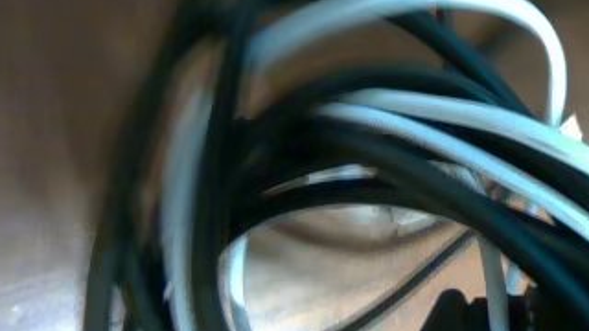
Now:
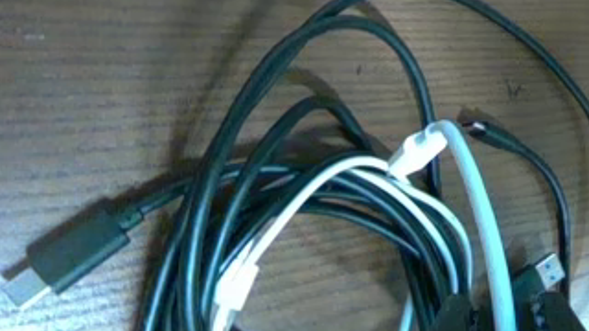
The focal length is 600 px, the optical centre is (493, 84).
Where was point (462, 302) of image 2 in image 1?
on the gripper
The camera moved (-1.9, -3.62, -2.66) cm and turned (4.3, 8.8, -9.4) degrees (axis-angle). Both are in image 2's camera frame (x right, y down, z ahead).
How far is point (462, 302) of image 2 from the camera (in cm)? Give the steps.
Match in image 1: it moves with the camera, so can't triangulate
Depth ≈ 8.1 cm
